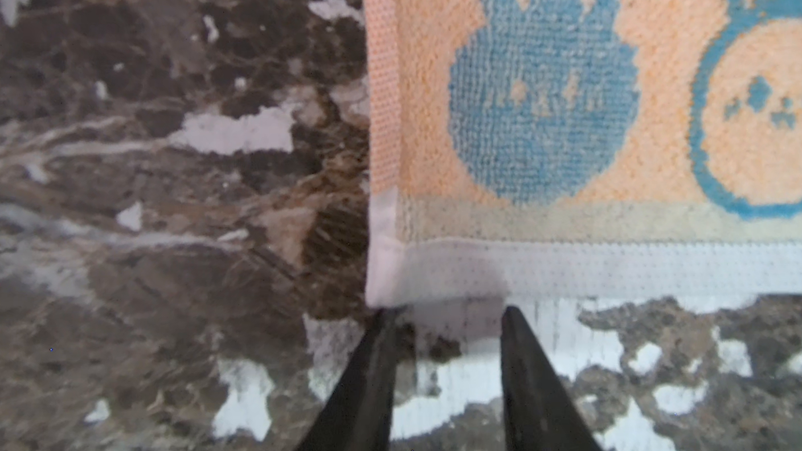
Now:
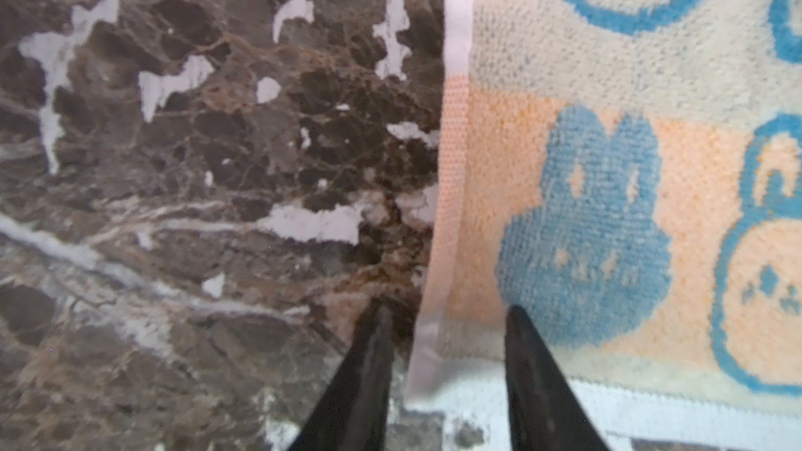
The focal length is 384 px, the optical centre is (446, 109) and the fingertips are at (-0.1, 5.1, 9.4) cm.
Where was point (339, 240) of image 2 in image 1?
[270, 148]
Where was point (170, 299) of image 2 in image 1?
[81, 239]
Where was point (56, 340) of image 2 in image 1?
out of view
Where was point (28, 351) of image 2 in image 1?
out of view
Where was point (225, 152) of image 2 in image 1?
[116, 56]
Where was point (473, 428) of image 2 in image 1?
[447, 341]
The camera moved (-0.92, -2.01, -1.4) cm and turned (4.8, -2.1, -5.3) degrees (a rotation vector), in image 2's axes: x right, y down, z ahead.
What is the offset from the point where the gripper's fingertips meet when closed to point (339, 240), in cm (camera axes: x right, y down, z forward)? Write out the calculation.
Match in image 1: (270, 148)
Lens distortion: small, but non-square pixels can throw off triangulation
Depth by eye ≈ 10.1 cm
Right of the camera ≈ -2.8 cm
Down from the camera ≈ 3.2 cm
Offset = (right, down, depth) - fingertips = (-2.8, 3.2, 10.1) - (-0.1, 5.1, 9.4) = (-2.7, -1.9, 0.7) cm
Would the fingertips close on that exact spot? maybe
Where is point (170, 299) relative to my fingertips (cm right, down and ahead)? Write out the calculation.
Match in image 1: (81, 239)
Lens distortion: small
With the camera's turn undone = (81, 239) rotated by (-4.8, 2.1, 5.3) degrees = (86, 237)
Shift in x = 86 - 170 = -84 px
Pixels from centre = 86 - 446 = -360 px
Depth = (focal length × move right - pixels from centre × move ahead) / shift = (384 × (-0.92) - (-360) × (-1.4)) / (-84) = (-353.28 - 504) / (-84) = -857.28 / (-84) = 10.2 cm
Right of the camera ≈ -7.3 cm
Down from the camera ≈ 4.7 cm
Offset = (right, down, depth) - fingertips = (-7.3, 4.7, 10.2) - (-0.1, 5.1, 9.4) = (-7.2, -0.4, 0.8) cm
Would the fingertips close on that exact spot? no
